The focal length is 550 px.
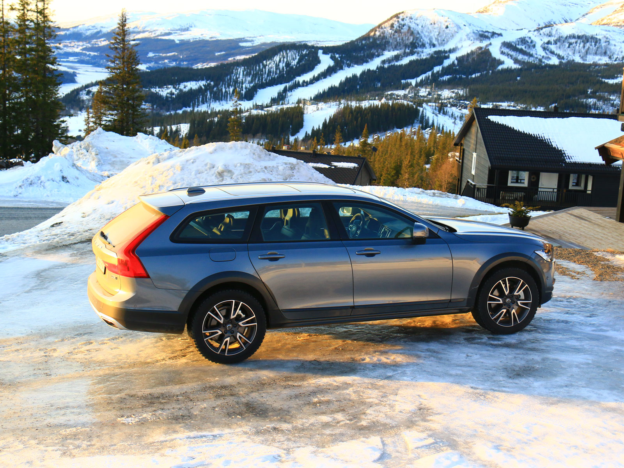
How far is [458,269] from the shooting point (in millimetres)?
5777

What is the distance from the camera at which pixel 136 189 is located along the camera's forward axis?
14242mm

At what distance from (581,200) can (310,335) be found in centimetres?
3395

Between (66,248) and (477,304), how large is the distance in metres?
8.58

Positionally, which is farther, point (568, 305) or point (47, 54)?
point (47, 54)

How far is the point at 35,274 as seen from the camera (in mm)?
9195

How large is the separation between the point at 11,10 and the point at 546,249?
55276 millimetres

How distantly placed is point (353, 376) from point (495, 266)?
2.09 meters

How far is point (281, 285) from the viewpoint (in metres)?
5.27

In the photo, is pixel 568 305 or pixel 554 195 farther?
pixel 554 195

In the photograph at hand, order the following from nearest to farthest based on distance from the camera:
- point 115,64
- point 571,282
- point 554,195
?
point 571,282 → point 554,195 → point 115,64

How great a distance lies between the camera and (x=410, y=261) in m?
5.63

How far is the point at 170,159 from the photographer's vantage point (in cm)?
1537

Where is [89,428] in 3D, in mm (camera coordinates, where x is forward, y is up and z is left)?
(4047, -1420, 1625)

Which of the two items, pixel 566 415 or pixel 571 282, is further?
pixel 571 282

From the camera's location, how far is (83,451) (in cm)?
369

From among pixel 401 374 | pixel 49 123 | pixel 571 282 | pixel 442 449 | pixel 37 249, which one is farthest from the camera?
pixel 49 123

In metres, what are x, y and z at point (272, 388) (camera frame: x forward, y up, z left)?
(4.79, -1.34, 0.34)

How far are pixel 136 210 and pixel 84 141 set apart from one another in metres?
32.1

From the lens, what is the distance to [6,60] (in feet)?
156

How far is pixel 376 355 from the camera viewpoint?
5590mm

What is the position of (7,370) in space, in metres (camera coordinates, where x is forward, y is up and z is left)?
(5.28, -1.30, 2.90)

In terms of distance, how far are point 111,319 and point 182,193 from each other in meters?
1.49
